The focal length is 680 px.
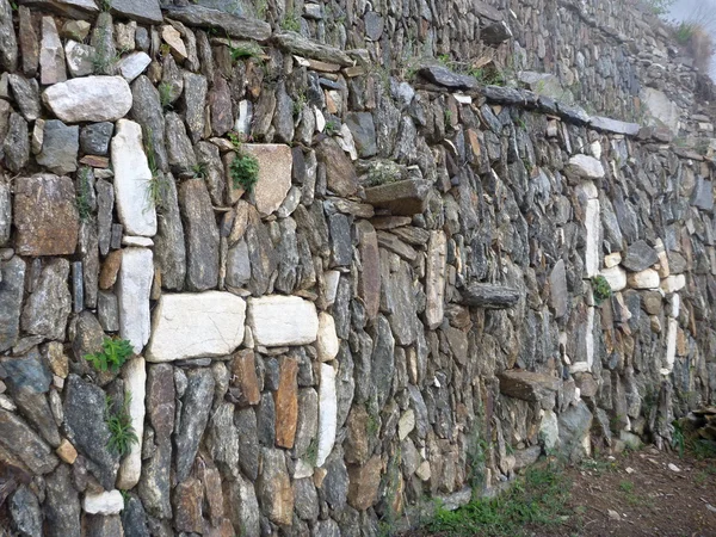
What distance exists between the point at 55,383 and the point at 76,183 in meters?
0.79

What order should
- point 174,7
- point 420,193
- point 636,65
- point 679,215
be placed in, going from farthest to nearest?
1. point 636,65
2. point 679,215
3. point 420,193
4. point 174,7

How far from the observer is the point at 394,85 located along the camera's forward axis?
4.35 meters

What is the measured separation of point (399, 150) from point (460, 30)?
271cm

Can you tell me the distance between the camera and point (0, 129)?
250 cm

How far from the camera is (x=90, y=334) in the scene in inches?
106

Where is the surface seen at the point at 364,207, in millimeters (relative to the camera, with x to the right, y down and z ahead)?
(38, -353, 3920)

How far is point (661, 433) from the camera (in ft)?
20.8

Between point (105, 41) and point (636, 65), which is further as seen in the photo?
point (636, 65)

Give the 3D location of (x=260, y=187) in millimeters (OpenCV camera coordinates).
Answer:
(-480, -398, 3365)

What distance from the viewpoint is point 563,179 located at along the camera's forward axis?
19.4ft

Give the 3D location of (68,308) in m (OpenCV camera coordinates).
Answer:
(-1.13, 0.16, 2.65)

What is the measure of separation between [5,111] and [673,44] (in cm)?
1037

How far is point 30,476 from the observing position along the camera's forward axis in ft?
8.32

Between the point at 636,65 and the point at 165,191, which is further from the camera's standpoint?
the point at 636,65

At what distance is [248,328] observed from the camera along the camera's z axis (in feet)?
10.8

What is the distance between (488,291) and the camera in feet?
15.2

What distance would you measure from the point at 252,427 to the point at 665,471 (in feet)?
13.5

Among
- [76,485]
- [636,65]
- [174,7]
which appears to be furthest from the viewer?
[636,65]

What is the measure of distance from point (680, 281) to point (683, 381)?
3.37ft

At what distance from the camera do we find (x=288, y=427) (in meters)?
3.41

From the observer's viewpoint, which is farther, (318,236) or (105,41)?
(318,236)

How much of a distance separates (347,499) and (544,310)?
2524 millimetres
